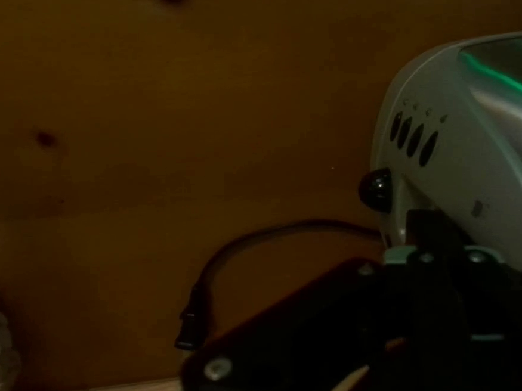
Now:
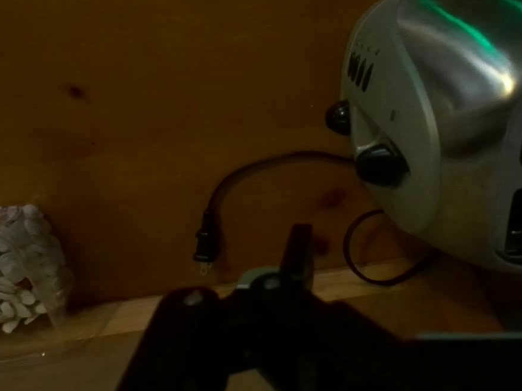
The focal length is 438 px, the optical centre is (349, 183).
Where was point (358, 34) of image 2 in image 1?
[404, 91]
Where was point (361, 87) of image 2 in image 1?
[417, 160]
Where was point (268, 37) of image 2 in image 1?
[289, 86]
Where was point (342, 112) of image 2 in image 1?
[380, 185]
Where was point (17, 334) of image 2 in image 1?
out of view
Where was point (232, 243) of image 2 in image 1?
[223, 324]
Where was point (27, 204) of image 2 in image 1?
out of view
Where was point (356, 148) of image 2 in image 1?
[398, 231]
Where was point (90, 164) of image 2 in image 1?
[56, 226]
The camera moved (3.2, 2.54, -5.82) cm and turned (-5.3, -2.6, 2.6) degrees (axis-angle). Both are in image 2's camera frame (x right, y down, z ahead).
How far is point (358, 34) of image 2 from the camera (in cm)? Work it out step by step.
In image 1: (404, 91)
Lens distortion: small
With the camera's turn undone = (404, 91) rotated by (5.3, 2.6, -2.6) degrees = (421, 44)
Disparity in x = 421 − 358 = 63 px
Pixels from centre = 421 − 349 = 72 px
Depth = (focal length × move right − pixels from centre × move ahead) ÷ disparity = (438 × 3.2 − 72 × (-5.82)) ÷ 63 = (1401.6 − (-419.04)) ÷ 63 = 1820.64 ÷ 63 = 28.9 cm
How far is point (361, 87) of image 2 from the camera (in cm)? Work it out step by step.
In image 1: (417, 160)
Lens distortion: small
With the camera's turn undone = (417, 160) rotated by (5.3, 2.6, -2.6) degrees = (436, 115)
Disparity in x = 436 − 361 = 75 px
Pixels from centre = 436 − 349 = 87 px
Depth = (focal length × move right − pixels from centre × move ahead) ÷ disparity = (438 × 3.2 − 87 × (-5.82)) ÷ 75 = (1401.6 − (-506.34)) ÷ 75 = 1907.94 ÷ 75 = 25.4 cm
